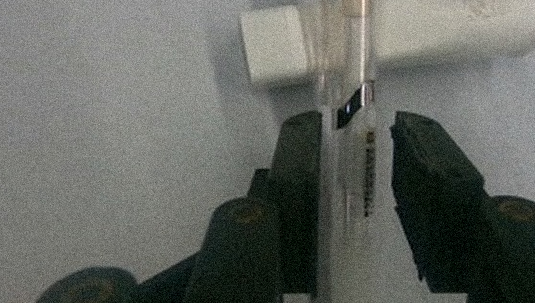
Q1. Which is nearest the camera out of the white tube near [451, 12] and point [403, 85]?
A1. the white tube near [451, 12]

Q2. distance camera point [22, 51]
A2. 122 mm

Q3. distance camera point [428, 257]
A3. 76 mm

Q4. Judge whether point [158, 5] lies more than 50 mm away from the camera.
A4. yes

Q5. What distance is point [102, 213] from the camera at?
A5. 123 mm

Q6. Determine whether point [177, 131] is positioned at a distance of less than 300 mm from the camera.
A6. yes

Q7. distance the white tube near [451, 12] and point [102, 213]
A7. 113 mm

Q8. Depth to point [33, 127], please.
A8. 122 mm

